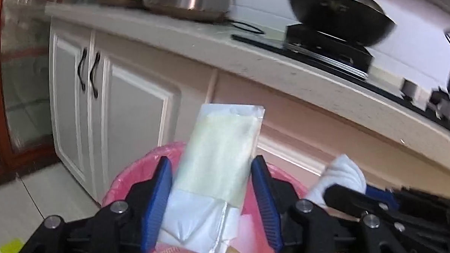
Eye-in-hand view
In the frame, is the wok to the right or to the left of the white plastic package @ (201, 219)? -> Right
In this wrist-camera image, is the wok farther from the camera than the white plastic package or closer to it? -> Farther
quick one: in the image, would the wok go down or up to get to the white plastic package? -> Down
From what you can see, is the white plastic package narrow enough to fit between fingers opened to 2 cm? -> No
